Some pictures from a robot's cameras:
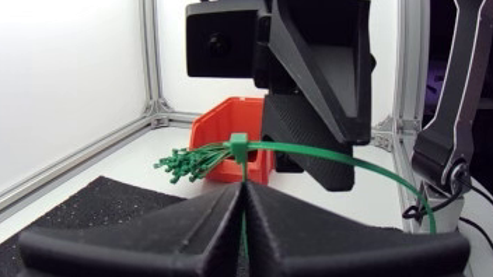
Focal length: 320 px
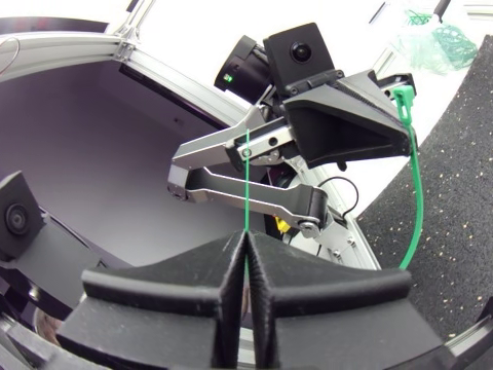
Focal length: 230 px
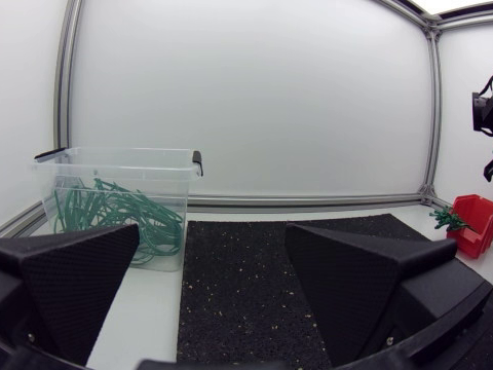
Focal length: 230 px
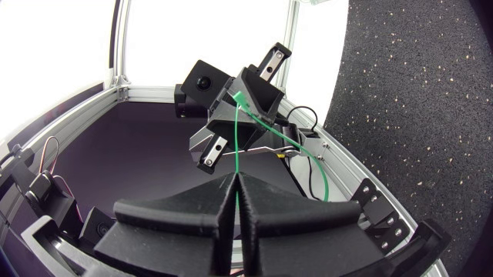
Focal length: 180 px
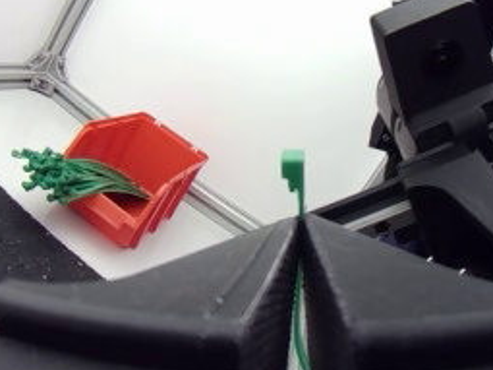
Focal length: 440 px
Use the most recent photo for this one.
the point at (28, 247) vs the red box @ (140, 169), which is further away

the red box @ (140, 169)

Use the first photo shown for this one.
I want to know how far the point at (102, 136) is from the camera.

approximately 31.0 inches

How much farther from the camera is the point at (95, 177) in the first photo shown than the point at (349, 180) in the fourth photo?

12.9 inches

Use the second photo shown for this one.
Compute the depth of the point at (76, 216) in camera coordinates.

approximately 45.5 inches

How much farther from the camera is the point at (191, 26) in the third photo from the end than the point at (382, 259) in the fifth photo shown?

17.0 inches

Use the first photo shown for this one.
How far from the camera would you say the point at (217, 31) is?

approximately 7.2 inches

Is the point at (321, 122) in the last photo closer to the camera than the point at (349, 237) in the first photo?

nope

